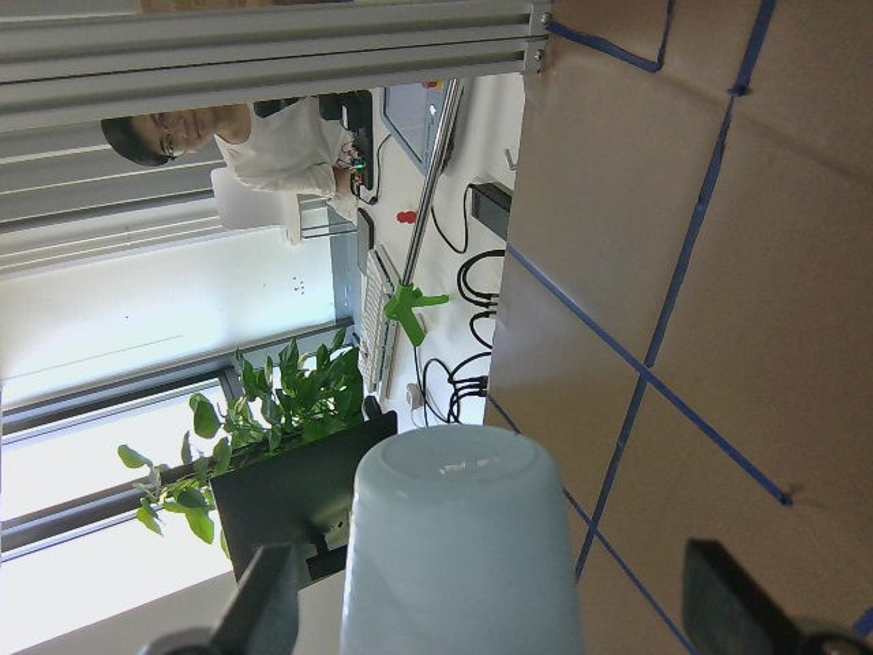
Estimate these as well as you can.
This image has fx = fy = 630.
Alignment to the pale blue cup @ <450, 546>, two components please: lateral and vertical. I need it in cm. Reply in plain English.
Before approaching the pale blue cup @ <450, 546>, the arm must first move 0.9 centimeters to the left and 0.8 centimeters up.
